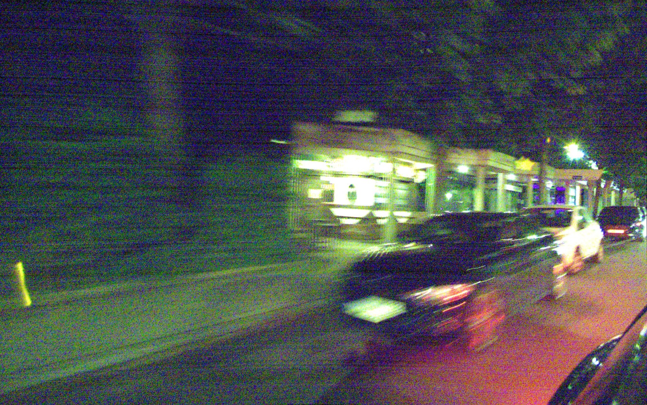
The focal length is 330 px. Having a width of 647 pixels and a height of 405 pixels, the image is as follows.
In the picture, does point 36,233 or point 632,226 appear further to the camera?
point 632,226

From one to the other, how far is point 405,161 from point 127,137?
10.1 m

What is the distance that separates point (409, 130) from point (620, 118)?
17.0 m

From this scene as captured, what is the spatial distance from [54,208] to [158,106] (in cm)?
218

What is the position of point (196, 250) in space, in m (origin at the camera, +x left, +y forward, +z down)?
(2.17, 5.91, 0.88)

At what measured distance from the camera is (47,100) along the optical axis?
15.6 feet

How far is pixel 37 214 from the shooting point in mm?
4483

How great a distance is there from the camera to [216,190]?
19.8ft

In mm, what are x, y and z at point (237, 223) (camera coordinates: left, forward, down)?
(1541, 6320, 447)

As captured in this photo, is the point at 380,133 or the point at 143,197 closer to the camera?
the point at 143,197

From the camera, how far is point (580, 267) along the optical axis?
7.30 m

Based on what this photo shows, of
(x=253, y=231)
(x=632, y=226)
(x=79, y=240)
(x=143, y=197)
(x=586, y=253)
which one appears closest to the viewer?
(x=79, y=240)

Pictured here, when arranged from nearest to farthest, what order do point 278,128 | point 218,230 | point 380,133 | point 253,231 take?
point 218,230 < point 253,231 < point 380,133 < point 278,128

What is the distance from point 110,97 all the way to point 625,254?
1327cm

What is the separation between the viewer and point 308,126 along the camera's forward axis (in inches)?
363

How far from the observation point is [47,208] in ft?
14.5

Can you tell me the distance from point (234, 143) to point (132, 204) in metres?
5.27

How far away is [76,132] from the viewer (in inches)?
218

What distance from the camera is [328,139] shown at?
30.7ft

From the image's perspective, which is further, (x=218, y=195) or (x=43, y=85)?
(x=218, y=195)

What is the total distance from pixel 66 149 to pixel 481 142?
43.5 ft

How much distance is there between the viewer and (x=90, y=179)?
484 centimetres

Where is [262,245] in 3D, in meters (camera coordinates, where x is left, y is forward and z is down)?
(1.13, 6.62, 0.90)
